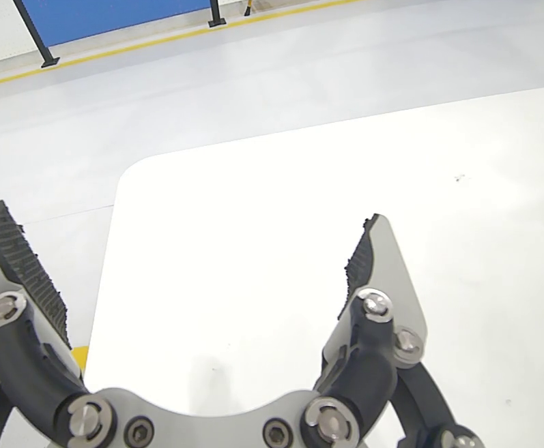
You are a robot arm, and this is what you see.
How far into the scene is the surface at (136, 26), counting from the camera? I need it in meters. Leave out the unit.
2.379
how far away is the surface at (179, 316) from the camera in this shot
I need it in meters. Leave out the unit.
0.285
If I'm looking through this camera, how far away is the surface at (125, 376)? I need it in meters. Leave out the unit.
0.252
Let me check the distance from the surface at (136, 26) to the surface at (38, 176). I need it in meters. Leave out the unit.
1.656
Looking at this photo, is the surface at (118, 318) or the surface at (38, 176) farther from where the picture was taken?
surface at (38, 176)
